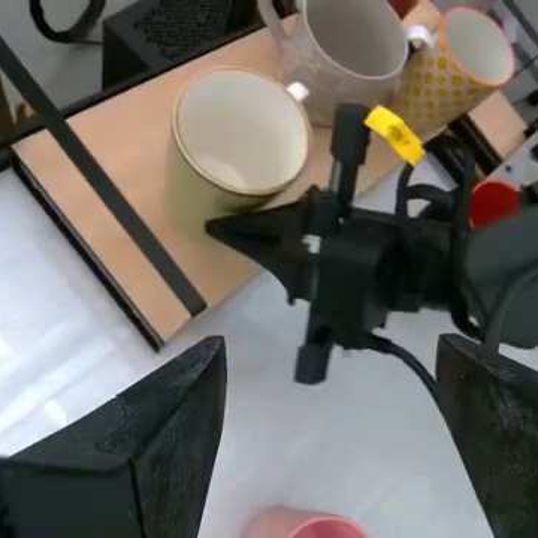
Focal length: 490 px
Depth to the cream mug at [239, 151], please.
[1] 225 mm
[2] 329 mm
2

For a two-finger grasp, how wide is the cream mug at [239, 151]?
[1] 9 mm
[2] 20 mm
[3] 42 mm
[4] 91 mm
4

